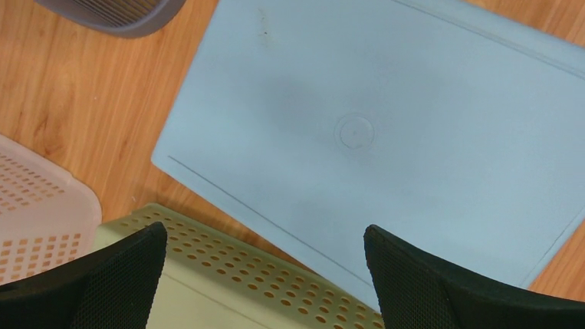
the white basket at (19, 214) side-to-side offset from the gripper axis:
left by 0.254 m
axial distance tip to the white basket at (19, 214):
0.108 m
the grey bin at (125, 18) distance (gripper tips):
0.292 m
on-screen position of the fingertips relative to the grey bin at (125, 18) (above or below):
below
